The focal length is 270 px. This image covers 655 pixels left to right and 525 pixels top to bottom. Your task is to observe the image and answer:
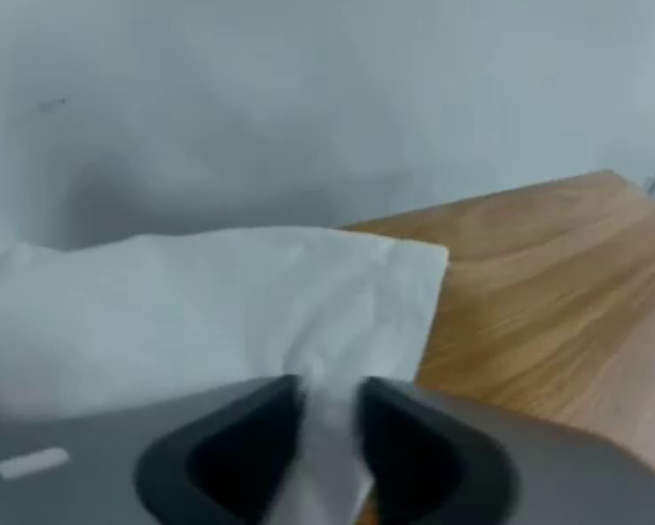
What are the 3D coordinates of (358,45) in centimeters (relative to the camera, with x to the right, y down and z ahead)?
(5.3, -37.4, 38.4)

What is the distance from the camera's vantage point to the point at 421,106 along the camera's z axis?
0.487 meters

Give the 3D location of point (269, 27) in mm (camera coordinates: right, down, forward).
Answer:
(-94, -368, 335)

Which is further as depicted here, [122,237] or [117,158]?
[122,237]

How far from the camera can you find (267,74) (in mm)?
385

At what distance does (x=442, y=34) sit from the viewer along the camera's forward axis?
1.289 feet

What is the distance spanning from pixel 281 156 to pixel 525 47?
2.034ft

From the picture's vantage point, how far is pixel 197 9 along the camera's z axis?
0.943 ft

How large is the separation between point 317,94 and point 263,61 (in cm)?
10.8

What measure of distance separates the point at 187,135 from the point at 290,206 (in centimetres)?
24.5

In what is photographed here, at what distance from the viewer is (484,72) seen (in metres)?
0.459

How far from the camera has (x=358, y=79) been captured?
1.400 feet

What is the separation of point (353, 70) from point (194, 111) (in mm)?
287

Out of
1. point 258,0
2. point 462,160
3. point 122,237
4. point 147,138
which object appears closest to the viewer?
point 258,0

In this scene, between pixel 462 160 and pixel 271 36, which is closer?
pixel 271 36

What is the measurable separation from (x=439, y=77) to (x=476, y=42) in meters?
0.120

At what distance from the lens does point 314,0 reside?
0.320 metres

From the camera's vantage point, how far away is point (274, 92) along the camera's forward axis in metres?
0.408

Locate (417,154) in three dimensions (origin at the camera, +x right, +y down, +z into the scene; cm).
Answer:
(20.4, -24.1, 56.2)

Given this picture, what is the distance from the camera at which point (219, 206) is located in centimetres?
50.7

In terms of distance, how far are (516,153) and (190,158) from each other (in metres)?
0.813

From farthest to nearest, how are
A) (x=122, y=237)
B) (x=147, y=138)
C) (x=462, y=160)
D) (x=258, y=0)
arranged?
(x=462, y=160), (x=122, y=237), (x=147, y=138), (x=258, y=0)
